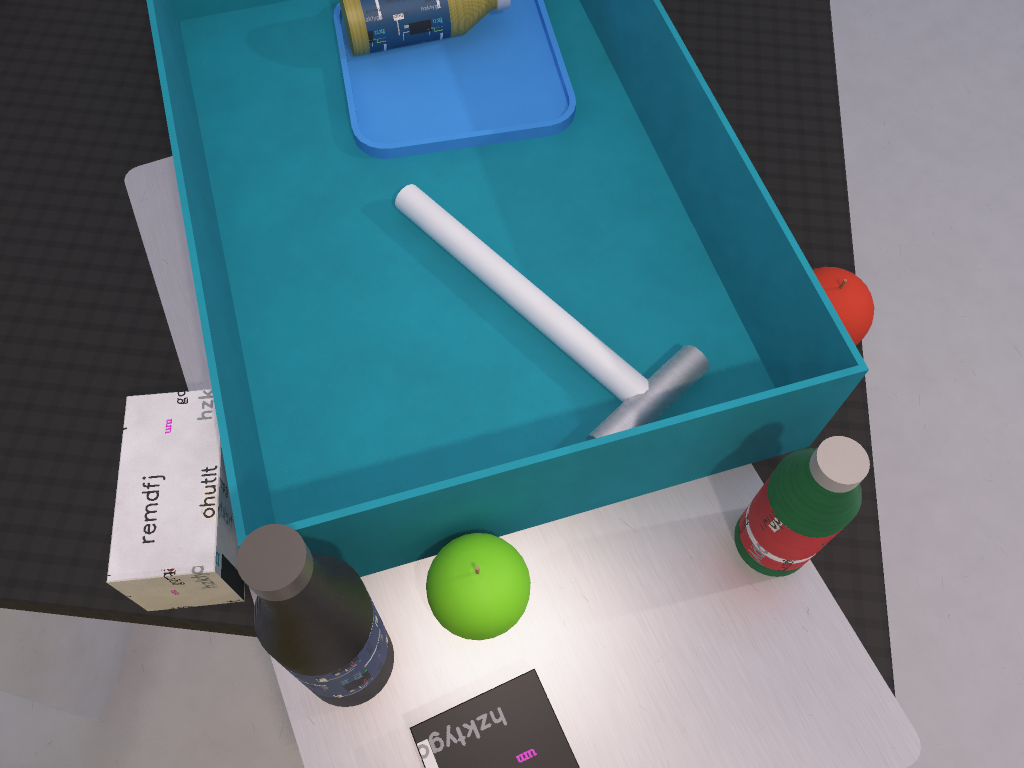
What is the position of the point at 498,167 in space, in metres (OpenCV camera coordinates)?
(-0.012, -0.193, 0.784)

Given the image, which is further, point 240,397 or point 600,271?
point 600,271

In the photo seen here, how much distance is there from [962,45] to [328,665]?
207.8 centimetres

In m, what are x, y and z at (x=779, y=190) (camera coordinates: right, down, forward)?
(0.238, -0.172, 0.782)

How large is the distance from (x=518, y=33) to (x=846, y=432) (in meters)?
0.494

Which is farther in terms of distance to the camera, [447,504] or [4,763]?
[4,763]

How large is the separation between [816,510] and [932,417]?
114.7 cm

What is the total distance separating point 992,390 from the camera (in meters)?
1.552

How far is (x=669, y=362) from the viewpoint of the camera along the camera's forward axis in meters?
0.667

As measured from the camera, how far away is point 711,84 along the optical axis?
84.2cm

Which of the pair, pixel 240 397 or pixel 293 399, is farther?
pixel 293 399

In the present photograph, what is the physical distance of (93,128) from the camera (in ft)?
2.630

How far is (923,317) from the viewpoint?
5.321ft

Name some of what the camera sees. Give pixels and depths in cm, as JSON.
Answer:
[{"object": "tray", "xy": [460, 87], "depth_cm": 82.6}]

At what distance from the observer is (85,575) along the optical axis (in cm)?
60.8

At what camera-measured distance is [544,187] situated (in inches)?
30.48

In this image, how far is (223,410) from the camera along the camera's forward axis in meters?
0.537

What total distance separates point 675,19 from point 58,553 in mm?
736
